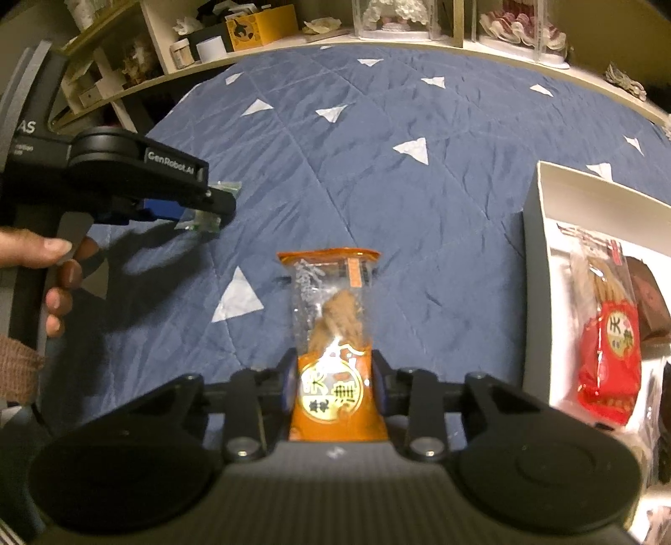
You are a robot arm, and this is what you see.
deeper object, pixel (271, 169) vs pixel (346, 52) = pixel (346, 52)
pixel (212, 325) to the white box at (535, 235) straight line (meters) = 0.225
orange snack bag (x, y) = (336, 356)
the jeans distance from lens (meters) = not in view
